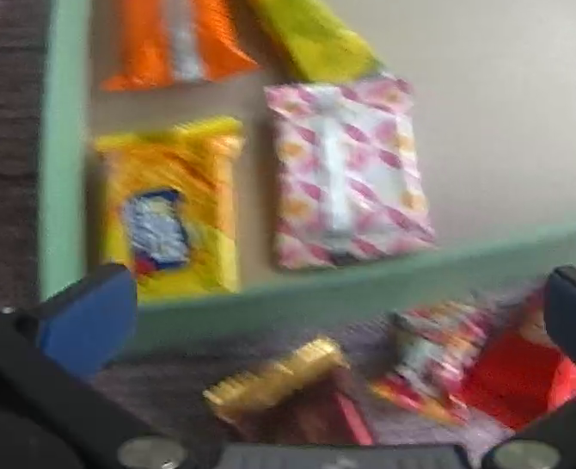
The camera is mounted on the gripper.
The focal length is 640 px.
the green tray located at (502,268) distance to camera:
0.22 meters
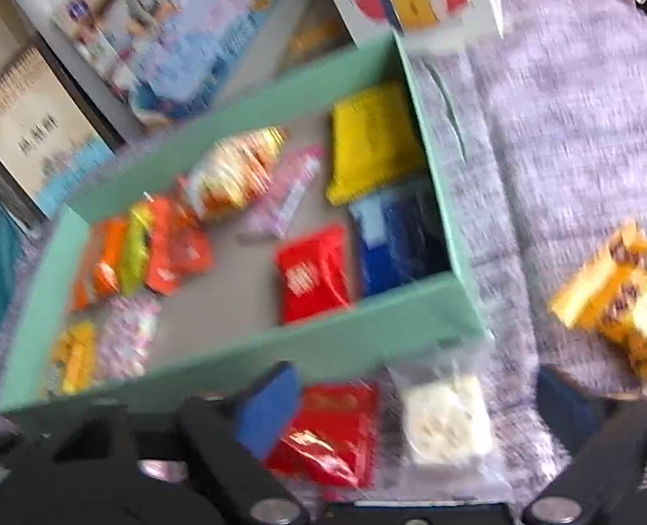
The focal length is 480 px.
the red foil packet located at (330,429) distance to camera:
0.22 meters
